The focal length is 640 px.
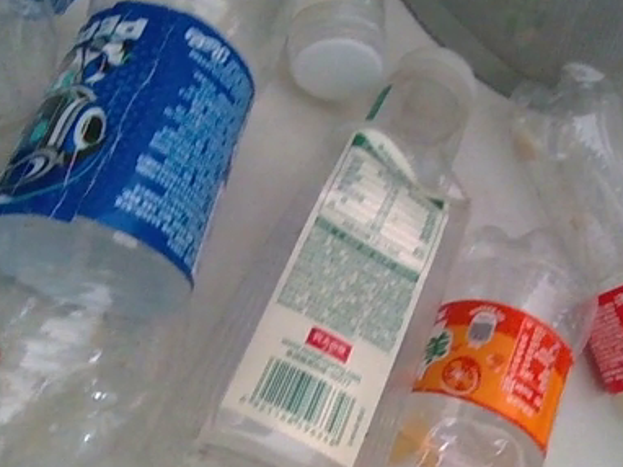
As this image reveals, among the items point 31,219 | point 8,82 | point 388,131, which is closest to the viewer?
point 31,219

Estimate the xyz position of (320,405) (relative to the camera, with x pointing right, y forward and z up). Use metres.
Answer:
(0.002, 0.161, -0.044)

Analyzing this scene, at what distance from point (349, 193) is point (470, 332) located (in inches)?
2.53

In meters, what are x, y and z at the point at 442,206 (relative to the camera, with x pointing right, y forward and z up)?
(0.045, 0.218, 0.009)

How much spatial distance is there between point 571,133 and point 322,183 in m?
0.16

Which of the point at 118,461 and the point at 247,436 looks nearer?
the point at 247,436

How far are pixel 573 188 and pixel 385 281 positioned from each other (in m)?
0.15

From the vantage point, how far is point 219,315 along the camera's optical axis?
22.8 centimetres

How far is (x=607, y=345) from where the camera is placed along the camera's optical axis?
0.914ft

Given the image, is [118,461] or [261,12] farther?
[261,12]

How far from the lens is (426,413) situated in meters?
0.20

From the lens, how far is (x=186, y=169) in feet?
0.59

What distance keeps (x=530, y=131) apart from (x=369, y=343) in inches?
7.20

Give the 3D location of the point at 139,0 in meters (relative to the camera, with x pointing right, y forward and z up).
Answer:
(-0.049, 0.197, 0.067)

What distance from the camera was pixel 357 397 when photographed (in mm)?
167

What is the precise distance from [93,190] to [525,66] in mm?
242

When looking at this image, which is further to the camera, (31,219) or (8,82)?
(8,82)

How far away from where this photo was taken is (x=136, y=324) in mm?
178

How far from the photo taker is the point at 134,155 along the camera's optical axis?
0.560ft

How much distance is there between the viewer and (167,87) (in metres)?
0.18

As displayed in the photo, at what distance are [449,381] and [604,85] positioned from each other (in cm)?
18.8

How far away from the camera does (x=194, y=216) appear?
17.8 cm

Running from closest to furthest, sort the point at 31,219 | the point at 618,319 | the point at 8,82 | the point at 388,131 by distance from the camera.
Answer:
the point at 31,219 → the point at 8,82 → the point at 388,131 → the point at 618,319
